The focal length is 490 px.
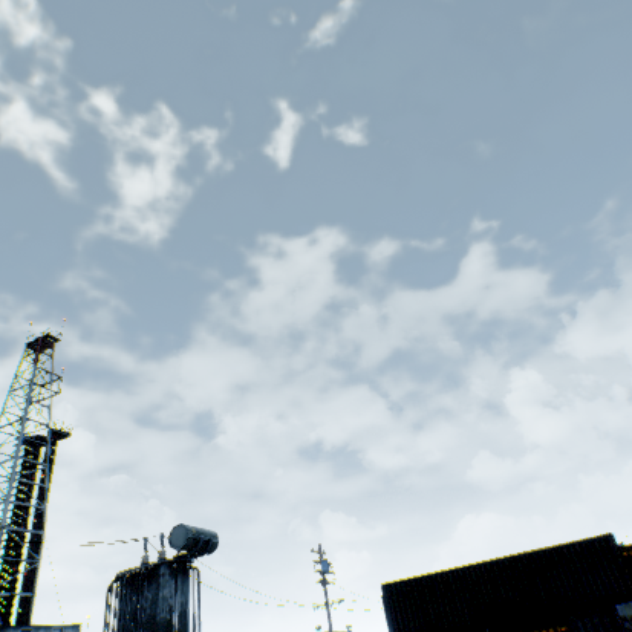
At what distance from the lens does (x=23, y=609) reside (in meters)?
39.6

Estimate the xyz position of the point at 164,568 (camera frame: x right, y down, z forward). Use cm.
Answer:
(-506, 847, 1626)

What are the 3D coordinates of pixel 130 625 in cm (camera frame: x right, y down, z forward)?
(-601, 1007, 1580)

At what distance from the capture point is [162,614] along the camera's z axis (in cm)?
1550

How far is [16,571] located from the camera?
42.6 meters

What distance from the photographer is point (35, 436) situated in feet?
159

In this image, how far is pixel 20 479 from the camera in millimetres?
42457

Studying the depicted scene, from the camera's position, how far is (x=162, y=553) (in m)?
16.9

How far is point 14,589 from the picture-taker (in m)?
41.7

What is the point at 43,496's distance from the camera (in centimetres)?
4500

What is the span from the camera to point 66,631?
3679 cm
